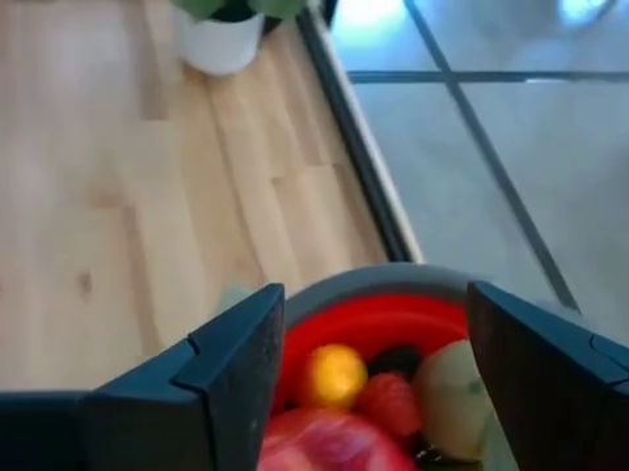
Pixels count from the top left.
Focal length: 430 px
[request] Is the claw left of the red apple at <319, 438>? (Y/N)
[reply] N
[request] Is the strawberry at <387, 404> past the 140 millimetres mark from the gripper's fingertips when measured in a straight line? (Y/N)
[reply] N
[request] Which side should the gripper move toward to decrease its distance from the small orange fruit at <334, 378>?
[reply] left
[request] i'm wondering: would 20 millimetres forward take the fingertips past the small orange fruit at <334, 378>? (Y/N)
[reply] N
